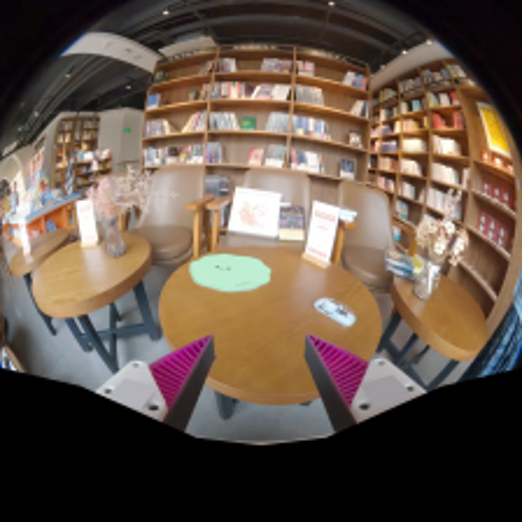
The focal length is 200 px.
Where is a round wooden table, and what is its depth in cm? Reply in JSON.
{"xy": [262, 332], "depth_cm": 41.4}
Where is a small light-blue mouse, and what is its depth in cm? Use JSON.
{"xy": [336, 311], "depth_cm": 46.9}
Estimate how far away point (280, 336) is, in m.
0.406
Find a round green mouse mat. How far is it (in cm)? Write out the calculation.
Location: (229, 273)
Opposite edges: (189, 272), (269, 272)
Apparent size = 269 - 189 = 80 px
Real size ≈ 24.5 cm
Depth = focal length × real size / apparent size = 200 × 24.5 / 80 = 61.2 cm
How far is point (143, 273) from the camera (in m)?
0.597
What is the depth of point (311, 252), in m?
0.745
